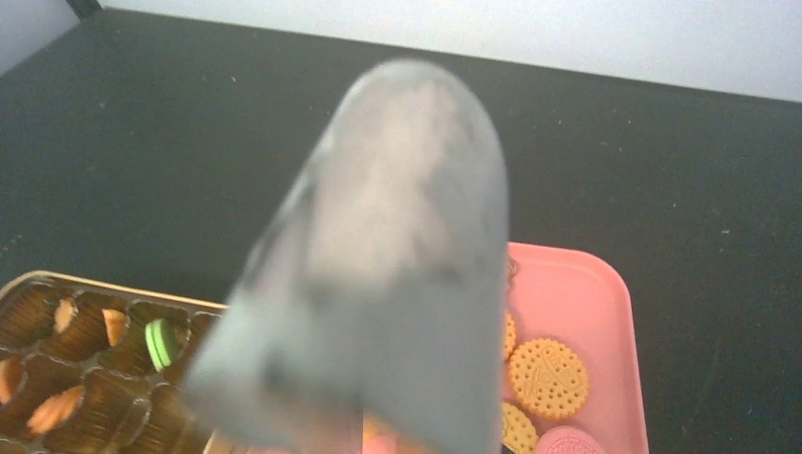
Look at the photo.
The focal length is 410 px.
Q1. Does a 8 centimetres opening suffice to grasp the round orange cookie @ <549, 380> across its width?
(A) No
(B) Yes
A1. (B) Yes

Q2. Which would the camera see as farther away: the round orange cookie @ <549, 380> or the pink rectangular plastic tray @ <569, 306>?
(A) the pink rectangular plastic tray
(B) the round orange cookie
A2. (A) the pink rectangular plastic tray

Q3. What's the distance from my viewpoint to the brown-gold compartmented tin?
(A) 44 centimetres
(B) 24 centimetres
(C) 7 centimetres
(D) 13 centimetres
A3. (B) 24 centimetres

